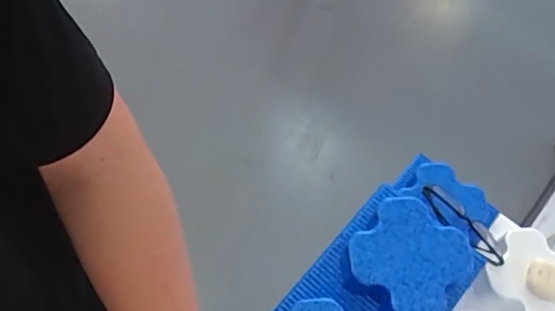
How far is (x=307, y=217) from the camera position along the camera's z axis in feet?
5.941

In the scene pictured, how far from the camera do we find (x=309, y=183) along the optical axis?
1.785 metres

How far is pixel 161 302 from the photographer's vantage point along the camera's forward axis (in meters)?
0.413

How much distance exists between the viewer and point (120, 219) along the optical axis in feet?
1.241

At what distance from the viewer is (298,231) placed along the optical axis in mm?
1832

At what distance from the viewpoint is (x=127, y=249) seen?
1.285ft

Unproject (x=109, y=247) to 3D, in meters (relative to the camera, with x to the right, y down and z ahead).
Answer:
(-0.125, 0.069, 0.391)

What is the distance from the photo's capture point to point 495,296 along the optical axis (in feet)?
2.409

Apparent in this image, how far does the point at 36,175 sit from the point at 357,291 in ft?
1.235

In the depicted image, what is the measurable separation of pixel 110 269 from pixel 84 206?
2.32 inches

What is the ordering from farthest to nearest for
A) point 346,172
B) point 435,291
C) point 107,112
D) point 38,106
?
point 346,172
point 435,291
point 107,112
point 38,106

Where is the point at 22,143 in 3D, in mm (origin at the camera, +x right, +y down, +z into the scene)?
(-157, -8, 323)

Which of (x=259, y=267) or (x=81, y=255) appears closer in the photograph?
(x=81, y=255)

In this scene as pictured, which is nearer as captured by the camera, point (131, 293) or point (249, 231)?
point (131, 293)

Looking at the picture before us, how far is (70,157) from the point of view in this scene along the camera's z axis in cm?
34.9

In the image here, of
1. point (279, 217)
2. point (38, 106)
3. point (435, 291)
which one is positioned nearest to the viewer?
point (38, 106)

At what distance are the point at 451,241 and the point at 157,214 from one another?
1.116 feet

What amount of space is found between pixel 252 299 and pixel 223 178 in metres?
0.494

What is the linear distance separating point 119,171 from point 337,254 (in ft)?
1.065

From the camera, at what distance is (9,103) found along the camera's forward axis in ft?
0.971

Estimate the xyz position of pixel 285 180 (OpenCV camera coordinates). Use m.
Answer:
(0.028, 0.087, 1.847)

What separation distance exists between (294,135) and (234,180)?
14.26 inches
